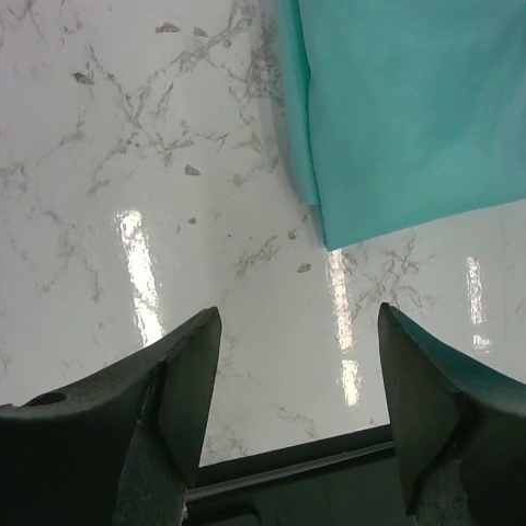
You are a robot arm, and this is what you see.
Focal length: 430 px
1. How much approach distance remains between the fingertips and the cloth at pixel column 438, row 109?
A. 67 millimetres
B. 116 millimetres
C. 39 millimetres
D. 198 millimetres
D. 198 millimetres
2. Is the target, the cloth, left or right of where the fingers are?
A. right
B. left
A. right
